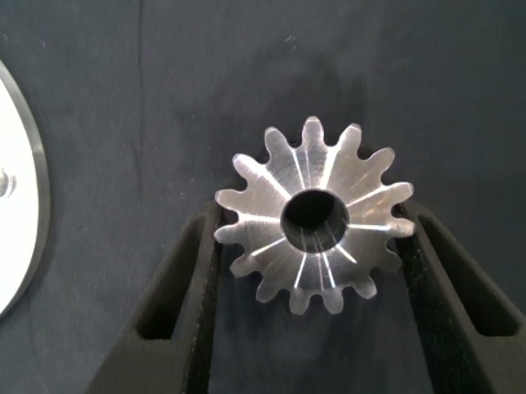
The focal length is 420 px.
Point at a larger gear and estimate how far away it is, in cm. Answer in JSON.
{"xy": [316, 228], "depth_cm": 12.6}
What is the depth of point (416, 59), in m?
0.130
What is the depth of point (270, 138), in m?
0.101
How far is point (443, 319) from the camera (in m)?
0.086
